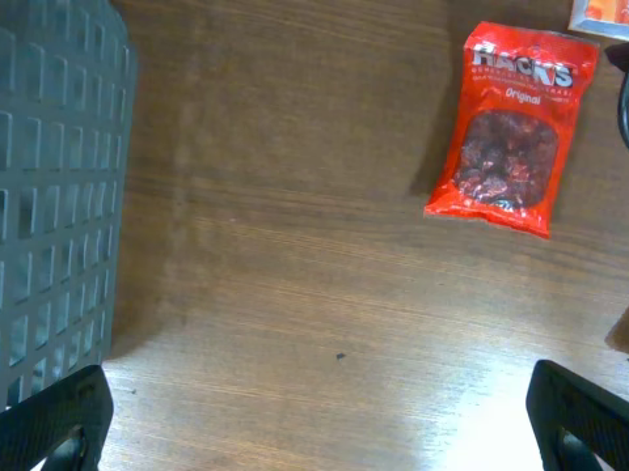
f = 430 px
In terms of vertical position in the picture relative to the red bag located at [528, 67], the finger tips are further down.
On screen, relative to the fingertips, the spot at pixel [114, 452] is lower.
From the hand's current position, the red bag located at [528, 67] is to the right.
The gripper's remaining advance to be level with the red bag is 30.2 cm.
